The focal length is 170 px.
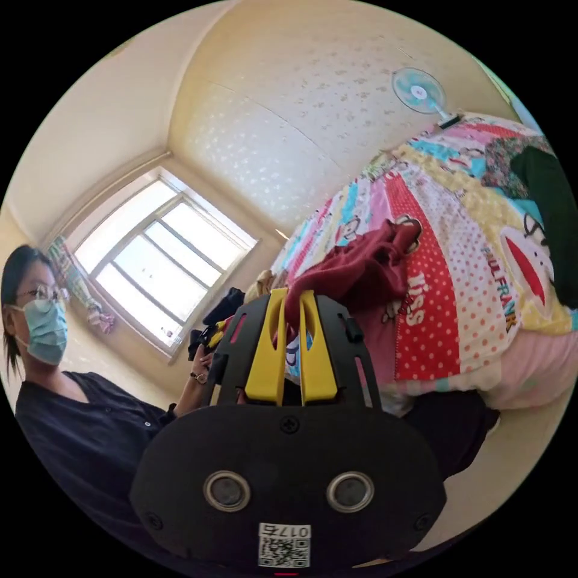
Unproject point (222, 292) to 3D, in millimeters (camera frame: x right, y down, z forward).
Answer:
(-752, -23, 1780)

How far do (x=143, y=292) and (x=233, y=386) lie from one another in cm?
206.1

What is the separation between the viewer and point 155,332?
4.588ft

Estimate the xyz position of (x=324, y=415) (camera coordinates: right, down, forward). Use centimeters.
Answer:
(1.1, 3.9, 4.7)

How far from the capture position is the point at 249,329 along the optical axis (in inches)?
3.39

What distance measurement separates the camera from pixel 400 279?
0.293 metres

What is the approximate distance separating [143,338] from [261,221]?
1973 millimetres

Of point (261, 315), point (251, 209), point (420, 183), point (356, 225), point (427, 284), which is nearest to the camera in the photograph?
point (261, 315)

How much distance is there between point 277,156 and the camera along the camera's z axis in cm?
134.9

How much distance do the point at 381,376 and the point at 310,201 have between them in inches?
71.35

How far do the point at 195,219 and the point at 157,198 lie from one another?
2.264 ft

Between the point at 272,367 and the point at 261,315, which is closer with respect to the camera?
the point at 272,367

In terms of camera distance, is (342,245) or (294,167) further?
(294,167)

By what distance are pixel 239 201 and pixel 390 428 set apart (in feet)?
8.109

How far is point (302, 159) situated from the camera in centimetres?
129.1

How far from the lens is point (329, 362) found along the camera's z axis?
70 mm

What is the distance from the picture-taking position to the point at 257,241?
2086 mm

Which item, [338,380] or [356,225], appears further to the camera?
[356,225]

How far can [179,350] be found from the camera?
1.431m

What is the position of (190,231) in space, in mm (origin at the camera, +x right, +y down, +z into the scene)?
(-1276, -808, 1855)

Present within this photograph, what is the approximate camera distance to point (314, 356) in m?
0.073

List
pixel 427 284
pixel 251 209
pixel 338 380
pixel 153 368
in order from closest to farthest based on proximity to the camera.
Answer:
pixel 338 380
pixel 427 284
pixel 153 368
pixel 251 209

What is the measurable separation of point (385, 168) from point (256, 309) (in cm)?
121.7
